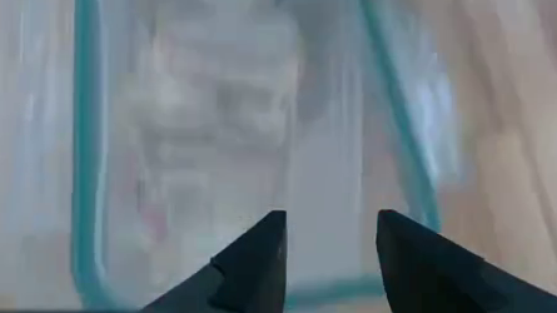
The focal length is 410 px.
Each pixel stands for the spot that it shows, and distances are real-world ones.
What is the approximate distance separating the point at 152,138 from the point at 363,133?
11.3 cm

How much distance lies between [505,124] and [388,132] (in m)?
0.075

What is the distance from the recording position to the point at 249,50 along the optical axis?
0.238 m

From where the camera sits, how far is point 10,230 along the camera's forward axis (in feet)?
0.601

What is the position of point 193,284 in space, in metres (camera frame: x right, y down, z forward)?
(-0.014, 0.021, 0.065)

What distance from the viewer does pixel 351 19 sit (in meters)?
0.256

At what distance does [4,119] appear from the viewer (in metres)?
0.203

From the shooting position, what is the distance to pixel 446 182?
0.217m

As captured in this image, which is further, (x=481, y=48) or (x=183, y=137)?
(x=481, y=48)

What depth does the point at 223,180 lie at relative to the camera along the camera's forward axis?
0.205 metres

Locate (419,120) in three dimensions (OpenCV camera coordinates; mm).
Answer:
(82, -21, 231)

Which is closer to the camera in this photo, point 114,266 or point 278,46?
point 114,266

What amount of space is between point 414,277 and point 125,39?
208mm

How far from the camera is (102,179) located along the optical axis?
197 millimetres

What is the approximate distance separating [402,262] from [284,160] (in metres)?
0.131

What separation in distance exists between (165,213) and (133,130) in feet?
0.154

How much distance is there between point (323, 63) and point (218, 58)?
61 mm

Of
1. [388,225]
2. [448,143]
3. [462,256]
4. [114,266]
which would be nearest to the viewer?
[462,256]

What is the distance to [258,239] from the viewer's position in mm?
84

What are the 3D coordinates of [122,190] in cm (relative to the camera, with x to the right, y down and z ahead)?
(-7.4, 1.6, 19.6)

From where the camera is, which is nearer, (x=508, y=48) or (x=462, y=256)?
(x=462, y=256)

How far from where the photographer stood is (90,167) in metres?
0.199

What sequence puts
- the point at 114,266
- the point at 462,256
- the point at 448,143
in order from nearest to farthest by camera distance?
the point at 462,256, the point at 114,266, the point at 448,143
